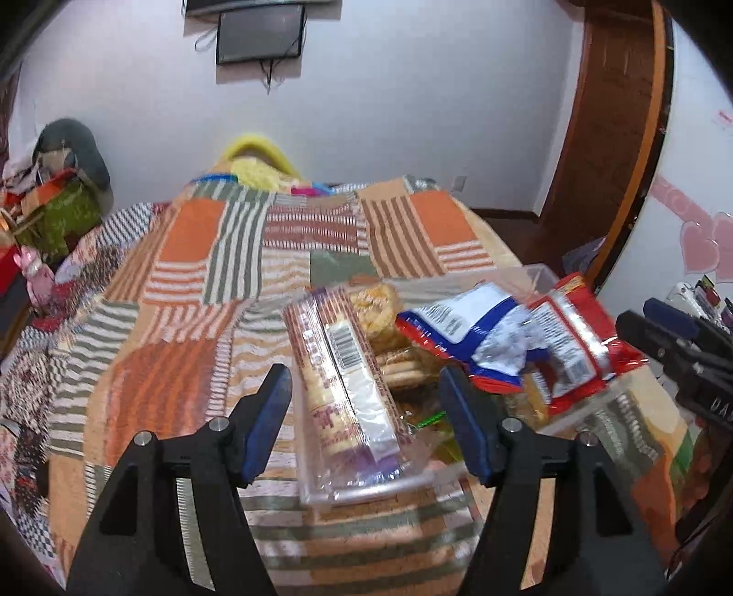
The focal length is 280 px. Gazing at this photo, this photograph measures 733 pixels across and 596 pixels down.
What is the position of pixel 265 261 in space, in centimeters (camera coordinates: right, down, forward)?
(-16.9, -5.8, 44.2)

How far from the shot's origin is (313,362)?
0.15 meters

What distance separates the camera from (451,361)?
15.7 centimetres

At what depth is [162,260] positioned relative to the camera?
1.384 ft

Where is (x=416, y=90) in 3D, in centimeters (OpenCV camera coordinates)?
(25.7, -109.2, 118.6)

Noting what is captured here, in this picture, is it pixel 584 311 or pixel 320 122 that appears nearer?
pixel 584 311

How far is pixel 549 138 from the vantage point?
5.028 feet

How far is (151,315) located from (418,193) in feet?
1.97

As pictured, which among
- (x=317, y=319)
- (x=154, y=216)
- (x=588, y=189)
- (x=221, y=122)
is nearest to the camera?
(x=317, y=319)

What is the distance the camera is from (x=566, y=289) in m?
0.21

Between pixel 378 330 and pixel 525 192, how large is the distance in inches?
87.86

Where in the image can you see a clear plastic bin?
(367, 489)

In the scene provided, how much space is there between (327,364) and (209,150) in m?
1.45

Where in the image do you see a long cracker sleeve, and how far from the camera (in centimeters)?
[341, 381], 14.5 centimeters

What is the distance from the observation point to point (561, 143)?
149.2cm

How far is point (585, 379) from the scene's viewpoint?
15.5 centimetres

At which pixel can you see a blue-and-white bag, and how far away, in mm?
(477,335), 154 mm

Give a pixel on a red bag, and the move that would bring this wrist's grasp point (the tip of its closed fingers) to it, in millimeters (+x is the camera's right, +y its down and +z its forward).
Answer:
(573, 339), offset (160, -1, 43)

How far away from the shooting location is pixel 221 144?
3.660ft

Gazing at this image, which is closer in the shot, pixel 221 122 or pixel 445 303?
pixel 445 303

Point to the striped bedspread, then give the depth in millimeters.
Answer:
(220, 284), 421 millimeters

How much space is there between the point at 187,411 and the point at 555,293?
1.178 feet

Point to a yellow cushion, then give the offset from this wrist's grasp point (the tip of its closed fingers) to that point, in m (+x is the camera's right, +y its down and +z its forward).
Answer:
[257,161], offset (-0.307, -0.410, 0.544)
